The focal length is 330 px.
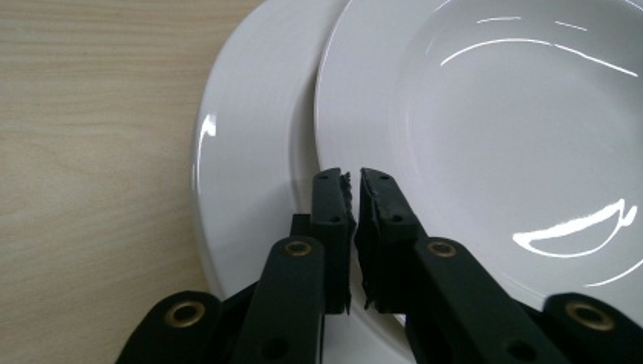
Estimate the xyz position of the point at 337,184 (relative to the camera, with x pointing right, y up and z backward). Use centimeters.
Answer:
(0.5, -0.1, -9.4)

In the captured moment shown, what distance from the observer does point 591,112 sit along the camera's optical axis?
17.3cm

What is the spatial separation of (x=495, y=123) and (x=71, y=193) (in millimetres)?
180

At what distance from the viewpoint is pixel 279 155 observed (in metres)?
0.111

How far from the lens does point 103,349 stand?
103 mm

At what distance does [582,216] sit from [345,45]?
0.440ft

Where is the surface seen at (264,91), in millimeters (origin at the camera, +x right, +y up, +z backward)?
(-20, 31, -114)

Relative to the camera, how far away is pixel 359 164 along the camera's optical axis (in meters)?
0.111

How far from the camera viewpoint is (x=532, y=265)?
139mm

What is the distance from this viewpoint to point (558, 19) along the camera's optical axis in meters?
0.169

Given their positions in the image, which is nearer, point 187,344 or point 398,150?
point 187,344

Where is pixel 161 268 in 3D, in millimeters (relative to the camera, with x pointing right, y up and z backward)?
(-57, -31, -117)

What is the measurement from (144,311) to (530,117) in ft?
0.620

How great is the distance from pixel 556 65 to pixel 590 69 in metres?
0.018

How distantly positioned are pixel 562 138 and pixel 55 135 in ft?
0.737

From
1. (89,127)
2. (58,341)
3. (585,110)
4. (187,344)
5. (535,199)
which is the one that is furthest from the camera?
(585,110)

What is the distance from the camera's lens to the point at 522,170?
155 millimetres

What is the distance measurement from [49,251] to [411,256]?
0.373 ft

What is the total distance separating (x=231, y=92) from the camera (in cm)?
10.8

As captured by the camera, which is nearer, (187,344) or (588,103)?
(187,344)

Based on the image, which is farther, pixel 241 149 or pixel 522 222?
pixel 522 222

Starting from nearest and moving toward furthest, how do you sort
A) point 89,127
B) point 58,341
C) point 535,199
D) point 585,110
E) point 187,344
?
point 187,344, point 58,341, point 89,127, point 535,199, point 585,110

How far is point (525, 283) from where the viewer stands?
0.135 meters
